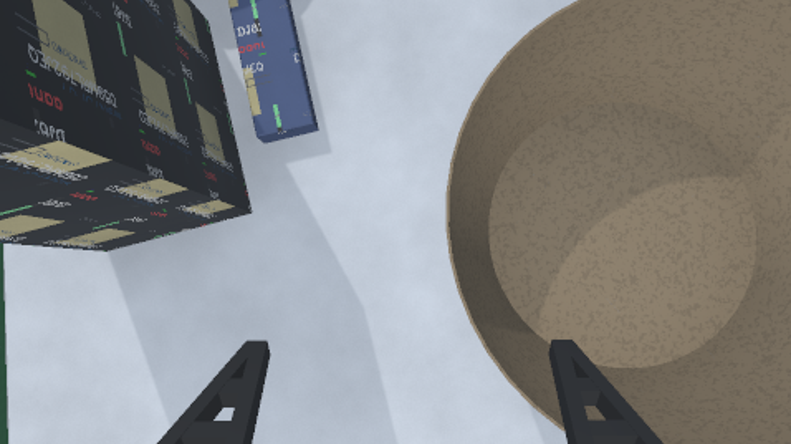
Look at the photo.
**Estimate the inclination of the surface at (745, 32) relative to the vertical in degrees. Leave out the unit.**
13

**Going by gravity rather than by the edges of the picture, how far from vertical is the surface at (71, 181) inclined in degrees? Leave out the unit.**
0

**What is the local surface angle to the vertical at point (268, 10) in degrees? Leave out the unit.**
90

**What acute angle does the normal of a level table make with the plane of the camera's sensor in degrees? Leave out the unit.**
84

